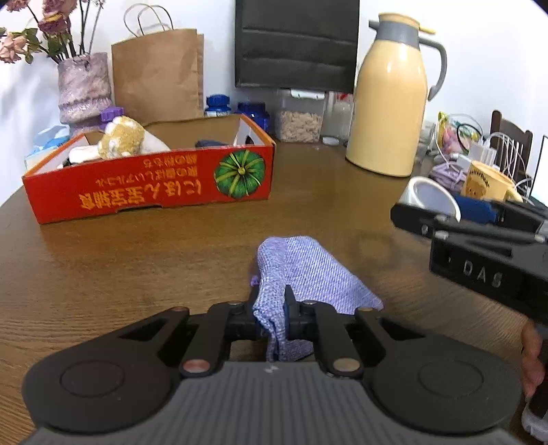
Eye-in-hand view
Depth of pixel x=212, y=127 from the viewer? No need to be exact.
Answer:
18 inches
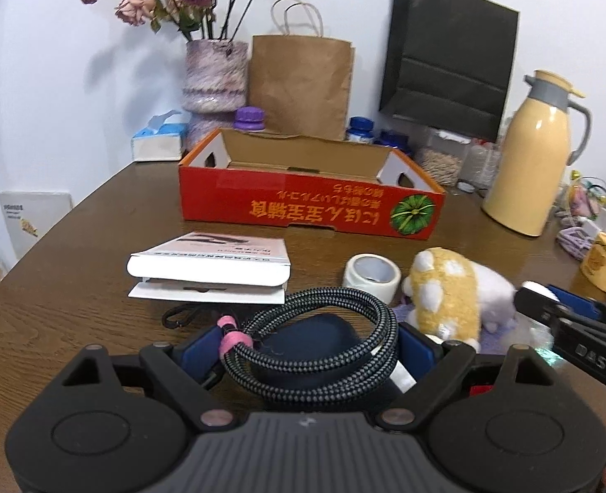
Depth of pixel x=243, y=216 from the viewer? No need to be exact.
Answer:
14 inches
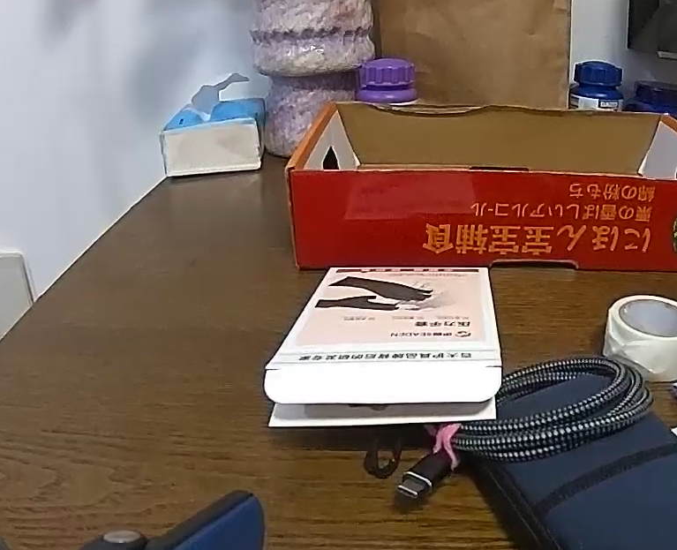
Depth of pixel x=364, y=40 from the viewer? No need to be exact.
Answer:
26 inches
